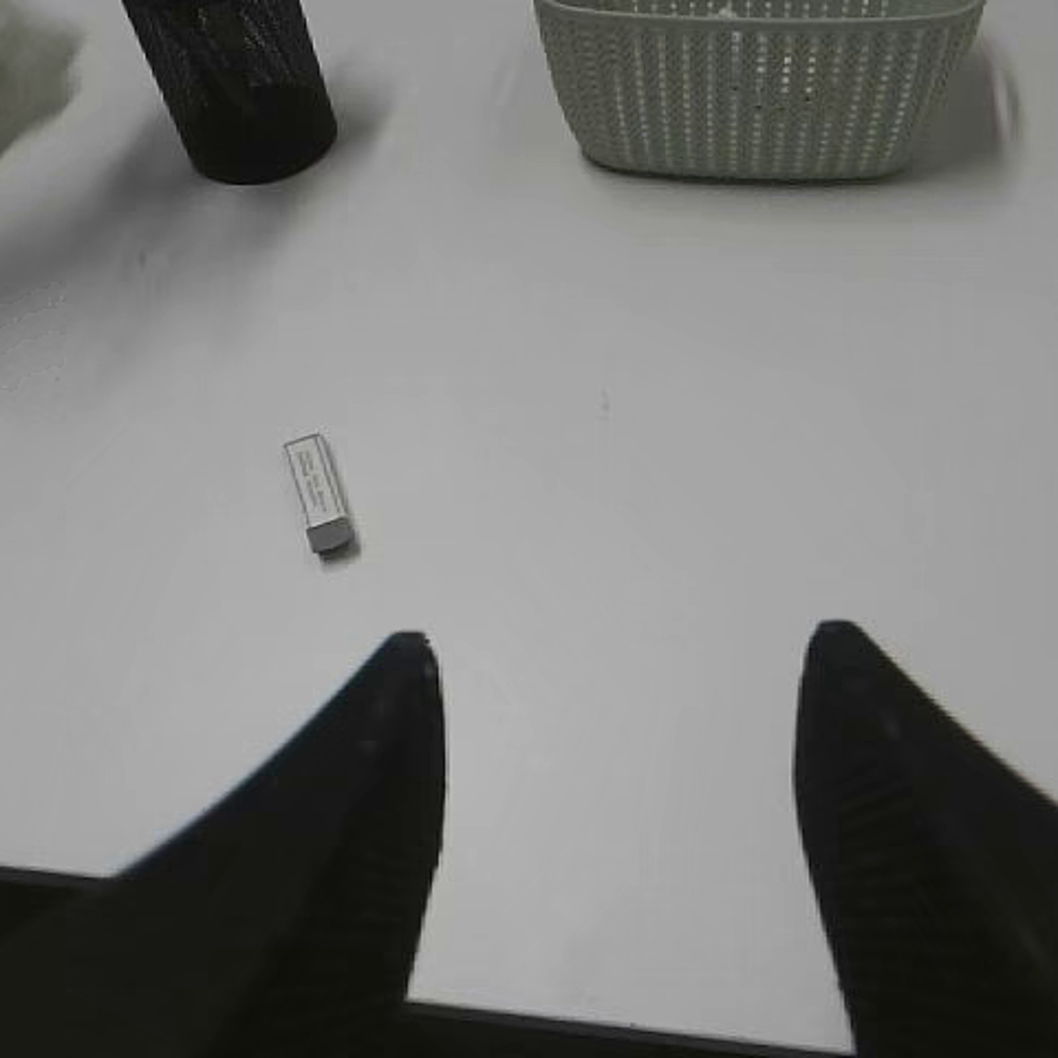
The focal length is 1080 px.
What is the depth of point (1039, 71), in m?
0.547
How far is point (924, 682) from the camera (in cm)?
34.7
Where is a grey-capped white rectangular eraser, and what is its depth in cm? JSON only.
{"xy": [309, 457], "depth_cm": 40.1}
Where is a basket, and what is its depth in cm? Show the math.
Pixel: (721, 89)
Edge pixels: (556, 90), (944, 90)
Size in pixels = 944 - 556 = 388 px
Real size ≈ 16.9 cm
Depth = focal length · real size / size in pixels = 1080 · 16.9 / 388 = 47.0 cm
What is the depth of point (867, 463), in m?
0.402
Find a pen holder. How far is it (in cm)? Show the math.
Pixel: (236, 67)
Edge pixels: (165, 101), (313, 55)
Size in pixels = √((313 - 165)² + (101 - 55)²) = 155 px
Real size ≈ 7.0 cm
Depth = focal length · real size / size in pixels = 1080 · 7.0 / 155 = 48.8 cm
